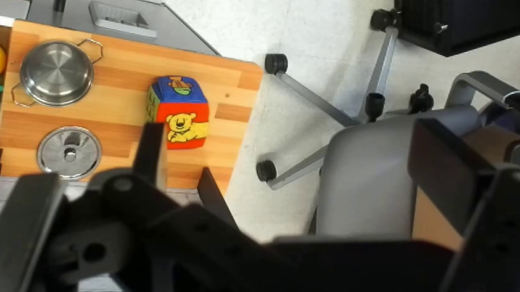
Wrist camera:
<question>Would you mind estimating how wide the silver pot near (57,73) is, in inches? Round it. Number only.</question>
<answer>4</answer>
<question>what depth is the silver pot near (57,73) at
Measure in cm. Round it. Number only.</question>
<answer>63</answer>
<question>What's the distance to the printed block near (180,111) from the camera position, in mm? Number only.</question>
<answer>624</answer>
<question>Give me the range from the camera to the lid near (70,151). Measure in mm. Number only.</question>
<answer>709</answer>
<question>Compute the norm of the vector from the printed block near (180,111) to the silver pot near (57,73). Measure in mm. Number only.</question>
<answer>179</answer>
